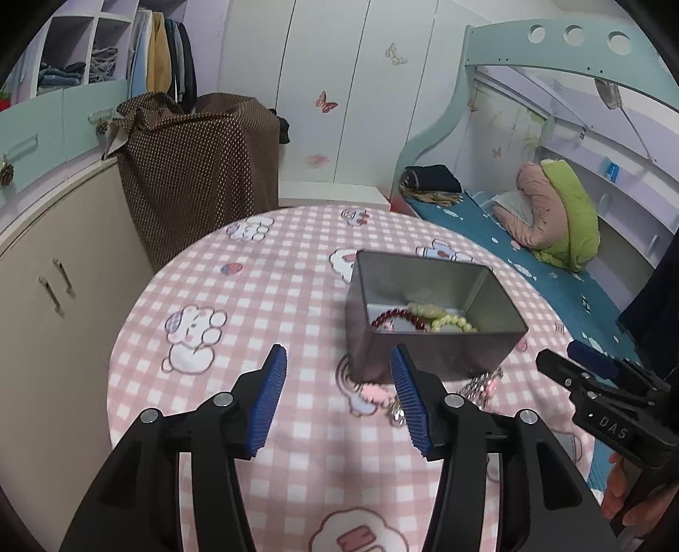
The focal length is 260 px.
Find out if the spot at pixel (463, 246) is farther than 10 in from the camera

Yes.

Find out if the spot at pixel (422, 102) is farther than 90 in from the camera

No.

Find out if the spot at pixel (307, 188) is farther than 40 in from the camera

Yes.

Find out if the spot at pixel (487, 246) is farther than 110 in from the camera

No.

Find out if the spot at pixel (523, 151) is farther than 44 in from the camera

Yes.

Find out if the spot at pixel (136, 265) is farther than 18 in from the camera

Yes.

